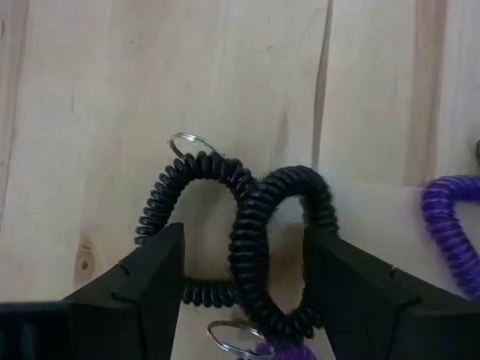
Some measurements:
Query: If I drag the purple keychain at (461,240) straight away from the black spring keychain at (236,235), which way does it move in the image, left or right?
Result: Right
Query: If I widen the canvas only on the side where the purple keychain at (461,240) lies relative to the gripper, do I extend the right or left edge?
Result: Right
